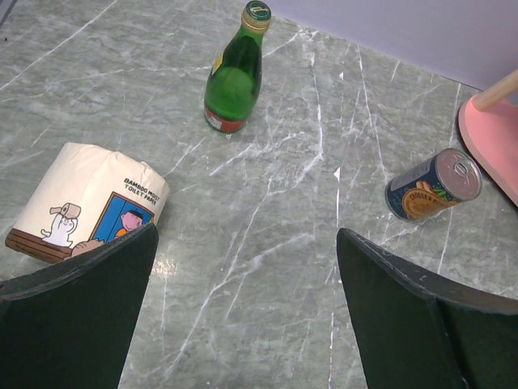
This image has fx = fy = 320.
**Question:** If you stood facing the lens, would the green bottle seen at [232, 88] be on your right compared to the cartoon-printed wrapper?
1) no 2) yes
**Answer:** 1

**Question:** To make space for a caption beside the green bottle seen at [232, 88], away from the cartoon-printed wrapper, should the image be padded on the right or left edge?
1) right 2) left
**Answer:** 1

**Question:** With image rows numbered from the top starting at zero, is the row number of the cartoon-printed wrapper smaller than that of the green bottle seen at [232, 88]?
1) no 2) yes
**Answer:** 1

